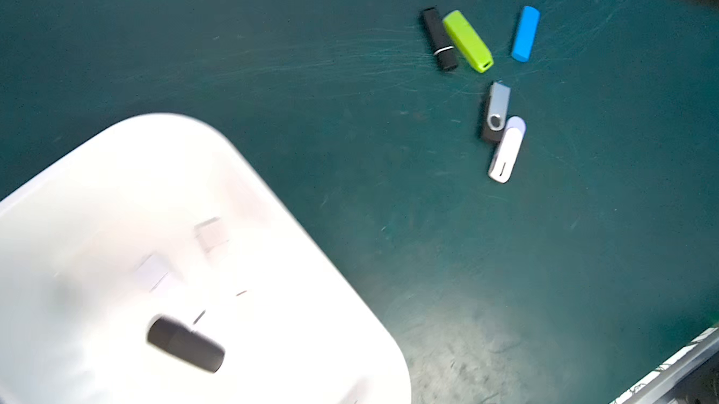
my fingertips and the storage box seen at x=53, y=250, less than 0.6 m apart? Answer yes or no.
Yes.
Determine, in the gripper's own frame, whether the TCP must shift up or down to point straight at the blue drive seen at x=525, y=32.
Up.
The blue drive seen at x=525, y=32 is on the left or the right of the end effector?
Right.
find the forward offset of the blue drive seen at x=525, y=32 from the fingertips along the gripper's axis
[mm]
311 mm.
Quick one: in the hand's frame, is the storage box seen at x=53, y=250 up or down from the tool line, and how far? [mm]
43 mm down.
